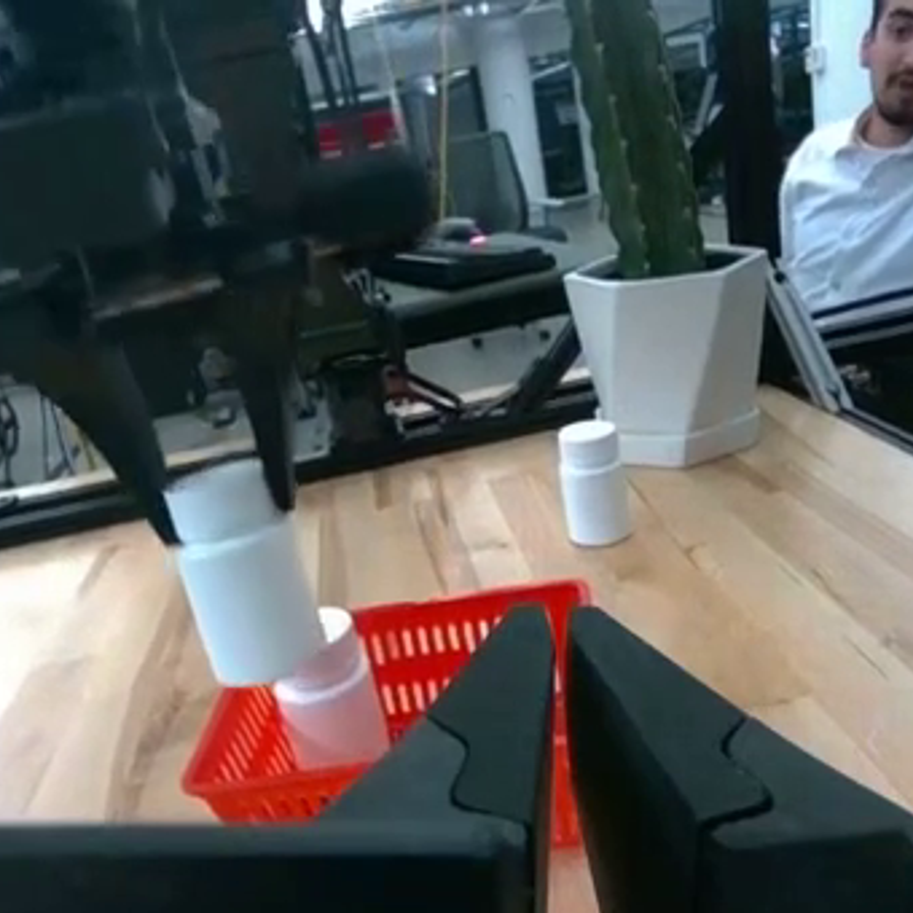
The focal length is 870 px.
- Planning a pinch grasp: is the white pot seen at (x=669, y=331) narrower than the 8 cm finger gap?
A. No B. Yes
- A
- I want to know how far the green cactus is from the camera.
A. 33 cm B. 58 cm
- B
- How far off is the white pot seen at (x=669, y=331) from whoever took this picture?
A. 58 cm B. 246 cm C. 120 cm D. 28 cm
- A
